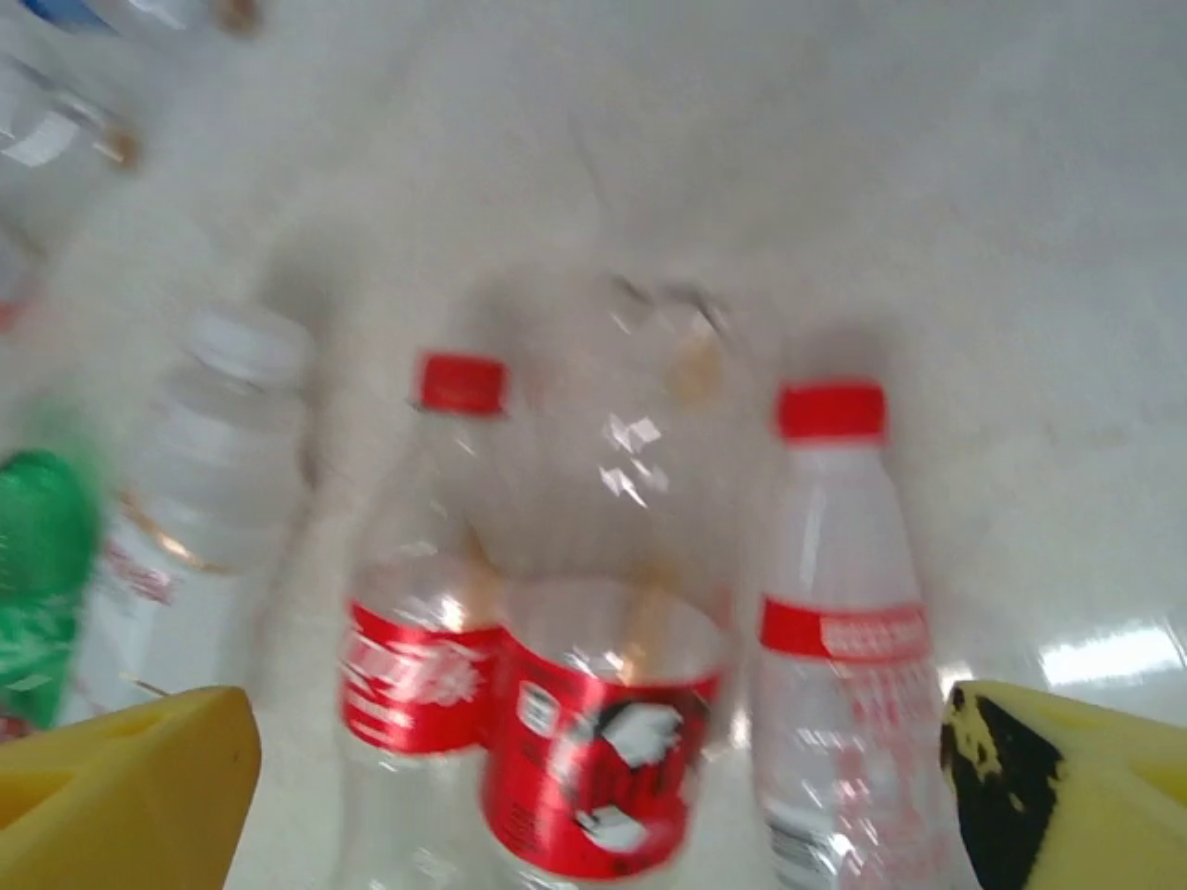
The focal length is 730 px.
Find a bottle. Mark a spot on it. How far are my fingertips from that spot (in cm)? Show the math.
Where the fingertips would meet: pixel (596, 722), depth ≈ 9.3 cm
Bottle: pixel (850, 796), depth ≈ 18.7 cm
Ahead = object depth - fingertip depth = 18.7 - 9.3 = 9.4 cm
Right of the fingertips ≈ 6.7 cm
Down from the fingertips ≈ 5.5 cm
Straight-line distance = √(ahead² + right² + down²) = √(9.4² + 6.7² + 5.5²) = 12.8 cm
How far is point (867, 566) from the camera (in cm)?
19.6
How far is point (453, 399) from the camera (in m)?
0.23
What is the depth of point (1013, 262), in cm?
20.4
